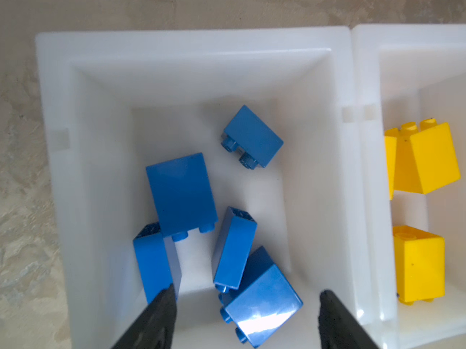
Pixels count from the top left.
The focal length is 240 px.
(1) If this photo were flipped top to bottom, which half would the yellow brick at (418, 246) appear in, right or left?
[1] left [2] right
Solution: 2
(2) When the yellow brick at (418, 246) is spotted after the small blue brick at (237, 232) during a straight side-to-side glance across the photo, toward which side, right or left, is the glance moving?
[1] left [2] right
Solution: 2
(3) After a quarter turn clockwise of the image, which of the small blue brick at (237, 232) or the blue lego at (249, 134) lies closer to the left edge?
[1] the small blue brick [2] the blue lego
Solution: 1
